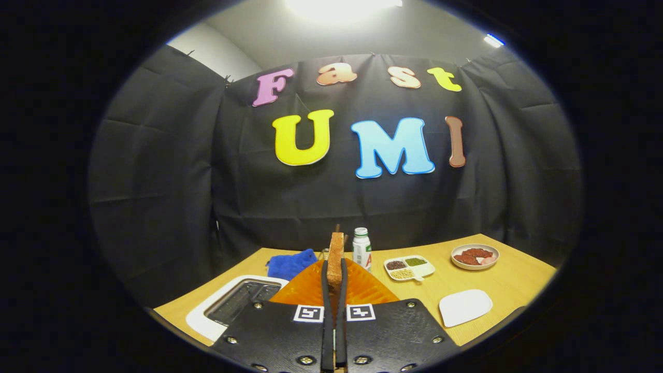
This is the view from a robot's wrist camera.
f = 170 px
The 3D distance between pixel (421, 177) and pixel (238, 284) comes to 76.7 cm.
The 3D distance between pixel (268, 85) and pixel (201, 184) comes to 80.2 cm.
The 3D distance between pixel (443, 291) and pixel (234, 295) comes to 49.4 cm.
